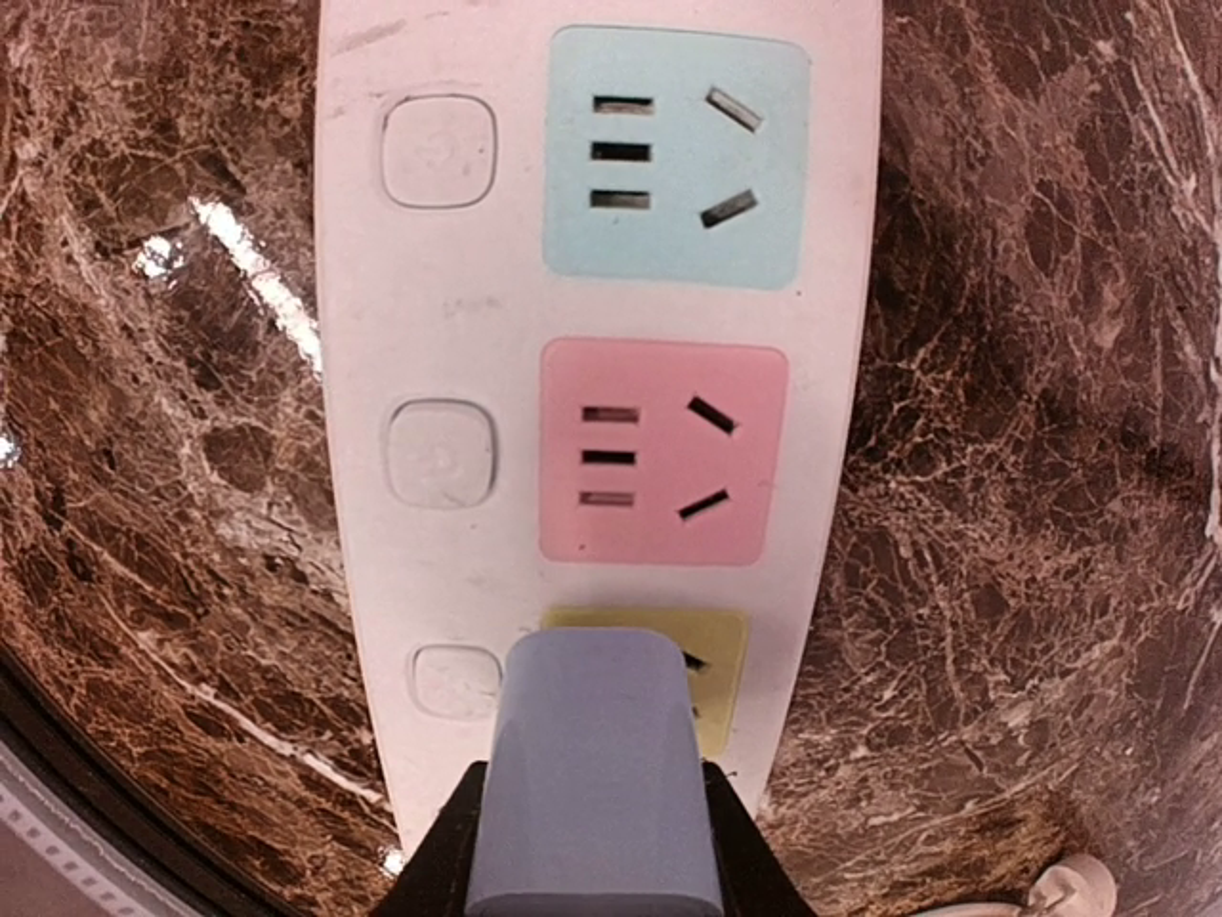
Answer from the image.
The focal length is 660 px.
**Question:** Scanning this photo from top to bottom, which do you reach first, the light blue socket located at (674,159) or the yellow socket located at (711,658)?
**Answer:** The light blue socket.

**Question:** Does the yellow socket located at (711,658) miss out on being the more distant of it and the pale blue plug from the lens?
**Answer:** No.

